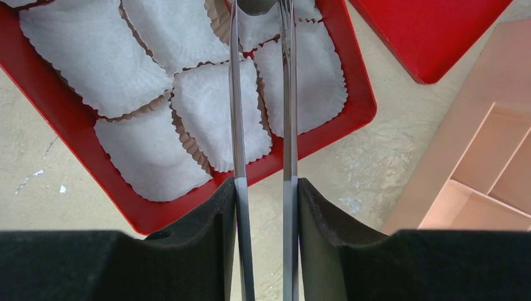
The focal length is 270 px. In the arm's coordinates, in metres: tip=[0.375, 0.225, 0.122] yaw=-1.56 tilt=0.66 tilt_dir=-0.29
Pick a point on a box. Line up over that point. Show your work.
Box: at (62, 119)
Going straight down, the gripper lands at: (245, 145)
Gap right in the image ≈ -0.120 m
Gap up in the image ≈ 0.031 m
Image right, in the arm's axes = (cos(yaw), sin(yaw)) = (cos(-1.56), sin(-1.56)) = (0.011, -1.000)
Image up, in the arm's axes = (-sin(yaw), cos(yaw)) = (1.000, 0.011)
Move = gap right × image right + gap up × image up = -0.120 × (0.011, -1.000) + 0.031 × (1.000, 0.011) = (0.030, 0.120) m
New position = tip + move = (0.375, 0.225) + (0.030, 0.120) = (0.405, 0.345) m
Distance to move = √(0.030² + 0.120²) = 0.124 m
Lined up to begin with (within 0.02 m)? 0.124 ≥ 0.02, so no
